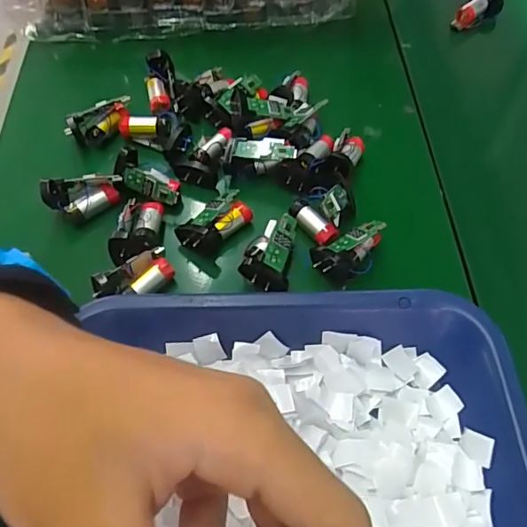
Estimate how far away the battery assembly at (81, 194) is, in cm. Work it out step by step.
Edge pixels: (39, 189), (122, 180)
True size ≈ 5.7 cm
Apparent size = √((122 - 39)² + (189 - 180)²) = 83 px
Focal length ≈ 490 px
Depth = focal length × true size / apparent size = 490 × 5.7 / 83 = 33.7 cm
